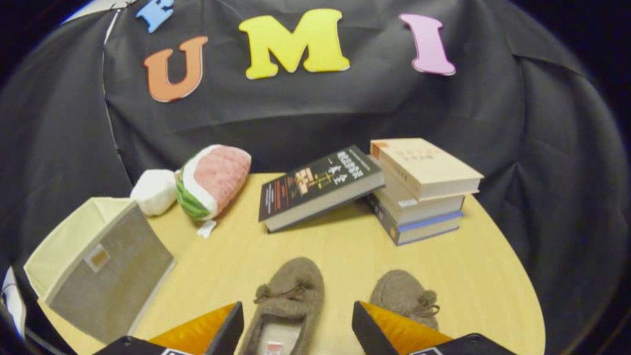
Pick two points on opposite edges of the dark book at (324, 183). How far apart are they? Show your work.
Actual span ≈ 26.2 cm
Opposite edges: (259, 211), (375, 163)
Span in the image = √((375 − 259)² + (211 − 163)²) = 126 px
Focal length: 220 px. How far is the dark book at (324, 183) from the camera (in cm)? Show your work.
Distance = focal length × actual span ÷ span in the image = 220 × 26.2 ÷ 126 = 45.7 cm
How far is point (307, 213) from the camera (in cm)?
43.4
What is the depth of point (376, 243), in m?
0.395
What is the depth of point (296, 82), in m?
0.617
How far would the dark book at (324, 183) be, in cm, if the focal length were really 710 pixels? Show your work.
Distance = focal length × actual span ÷ span in the image = 710 × 26.2 ÷ 126 = 147.6 cm
